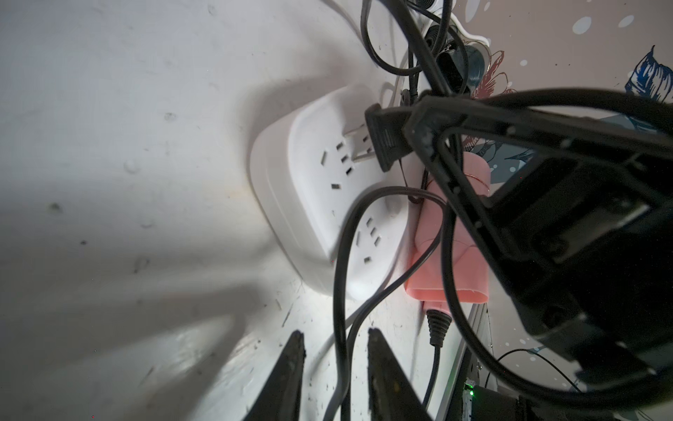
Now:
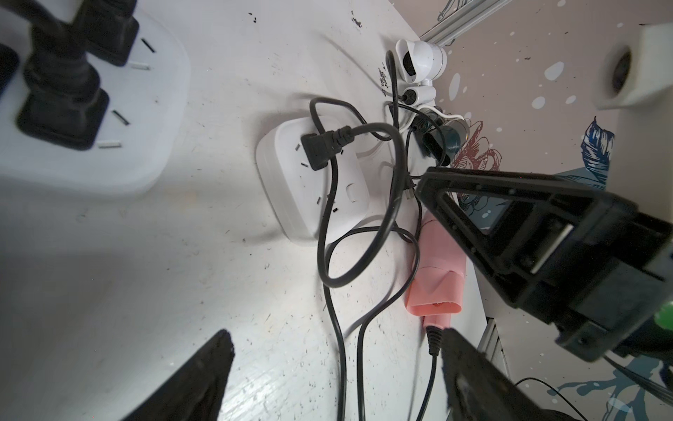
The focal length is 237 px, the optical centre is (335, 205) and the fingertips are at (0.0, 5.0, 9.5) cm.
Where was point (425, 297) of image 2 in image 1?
[434, 281]
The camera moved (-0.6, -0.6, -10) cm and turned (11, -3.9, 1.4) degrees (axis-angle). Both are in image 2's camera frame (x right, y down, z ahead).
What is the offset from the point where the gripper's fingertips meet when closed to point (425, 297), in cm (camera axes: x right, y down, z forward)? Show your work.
Same point in image 1: (434, 281)
Lens distortion: small
Corrected for the turn = (434, 281) rotated by (-11, 3.9, -1.4) degrees = (466, 336)
Parallax in x = 466 − 425 = 41 px
Pixels from centre = 466 − 335 = 131 px
Depth = (focal length × move right − pixels from centre × move ahead) / parallax = (237 × (-0.6) − 131 × (-10)) / 41 = (-142.2 − (-1310)) / 41 = 1167.8 / 41 = 28.5 cm
Right of the camera ≈ 10.9 cm
Down from the camera ≈ 10.4 cm
From the fingertips = (right, down, depth) − fingertips = (10.9, 10.4, 28.5) − (0.0, 5.0, 9.5) = (10.9, 5.4, 19.0) cm
Between the fingers? no
